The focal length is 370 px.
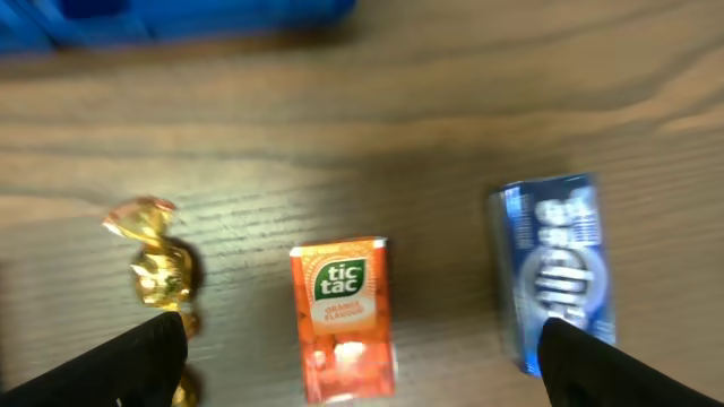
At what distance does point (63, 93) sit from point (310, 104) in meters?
0.10

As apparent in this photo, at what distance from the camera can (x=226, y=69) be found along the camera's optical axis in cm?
15.8

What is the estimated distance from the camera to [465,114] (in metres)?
0.17

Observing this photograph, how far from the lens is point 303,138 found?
160mm

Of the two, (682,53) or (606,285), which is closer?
(606,285)

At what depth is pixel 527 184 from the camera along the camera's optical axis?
0.14 metres

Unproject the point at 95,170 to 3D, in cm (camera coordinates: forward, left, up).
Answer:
(15.2, 10.8, 1.4)

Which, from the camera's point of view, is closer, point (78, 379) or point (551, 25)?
point (78, 379)

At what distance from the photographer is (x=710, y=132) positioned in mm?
178

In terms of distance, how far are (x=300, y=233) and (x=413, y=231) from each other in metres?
0.05

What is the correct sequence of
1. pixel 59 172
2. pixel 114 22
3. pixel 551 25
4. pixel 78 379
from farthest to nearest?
pixel 551 25
pixel 59 172
pixel 114 22
pixel 78 379

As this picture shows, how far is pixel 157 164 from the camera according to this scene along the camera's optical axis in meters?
0.15

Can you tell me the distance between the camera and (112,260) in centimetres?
15.2

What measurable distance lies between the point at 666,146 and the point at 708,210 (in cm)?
3.8

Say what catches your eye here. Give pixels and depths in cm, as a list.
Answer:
- orange box [342,317]: 14.4 cm

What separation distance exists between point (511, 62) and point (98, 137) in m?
0.18

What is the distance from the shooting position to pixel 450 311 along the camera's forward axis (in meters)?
0.16

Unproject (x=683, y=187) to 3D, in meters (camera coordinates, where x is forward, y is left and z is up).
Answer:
(0.176, -0.160, 0.008)
